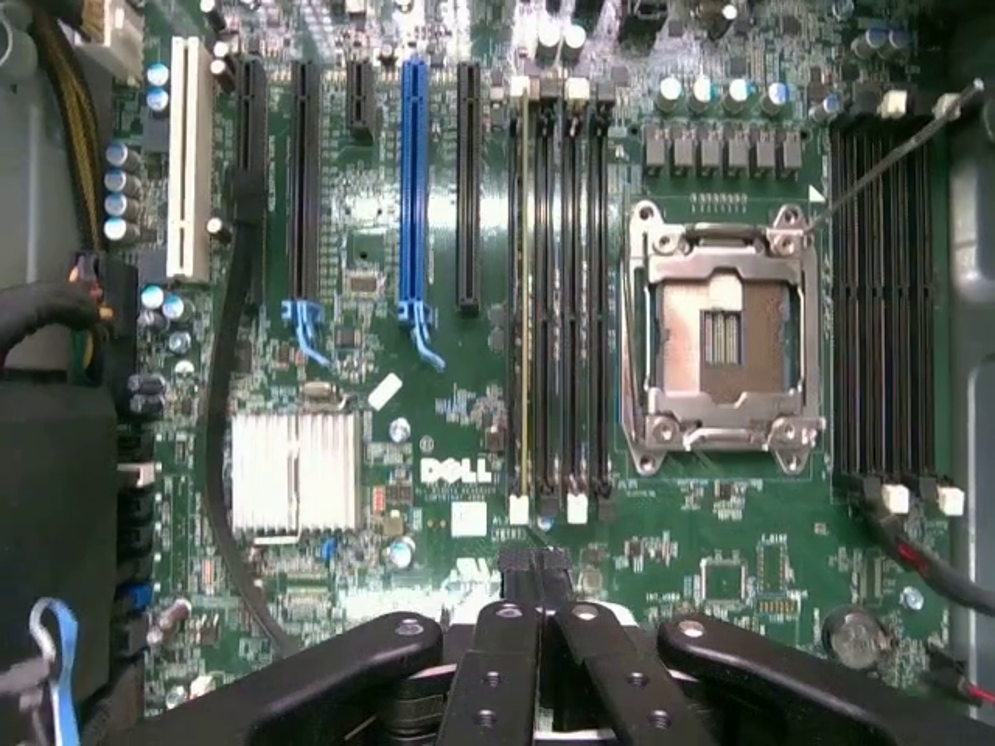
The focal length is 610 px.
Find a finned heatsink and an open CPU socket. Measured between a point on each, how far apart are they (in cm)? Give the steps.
Finned heatsink: at (296, 471), depth ≈ 22.1 cm
Open CPU socket: at (723, 333), depth ≈ 23.0 cm
Gap in the image plane ≈ 16.6 cm
Depth gap = 23.0 − 22.1 = 0.9 cm
Distance = √(gap in the image plane² + depth gap²) = √(16.6² + 0.9²) = 16.6 cm
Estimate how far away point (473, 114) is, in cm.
22.5
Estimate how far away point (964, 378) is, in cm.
22.9
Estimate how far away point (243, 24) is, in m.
0.231
